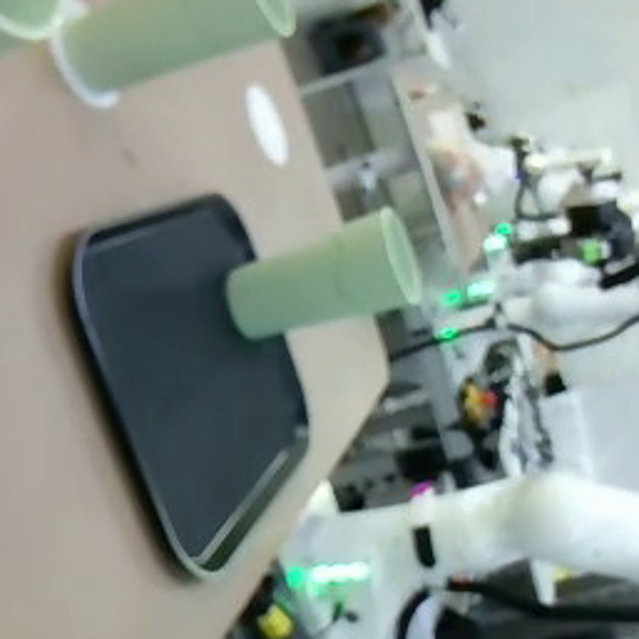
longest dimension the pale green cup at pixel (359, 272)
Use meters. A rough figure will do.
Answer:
0.17m
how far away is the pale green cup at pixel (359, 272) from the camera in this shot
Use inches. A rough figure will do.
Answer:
30in
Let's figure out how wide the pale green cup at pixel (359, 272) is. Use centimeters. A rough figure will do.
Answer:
7cm
